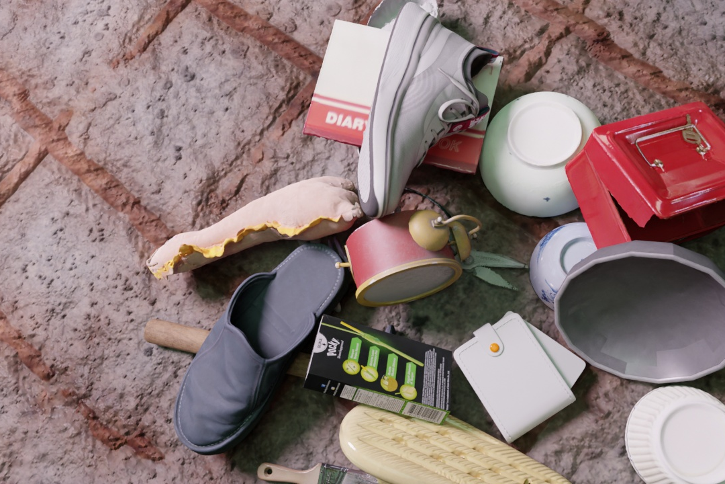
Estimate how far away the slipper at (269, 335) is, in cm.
67.1
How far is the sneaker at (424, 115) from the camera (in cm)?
66.6
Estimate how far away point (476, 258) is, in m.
0.731
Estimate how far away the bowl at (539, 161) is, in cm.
72.0
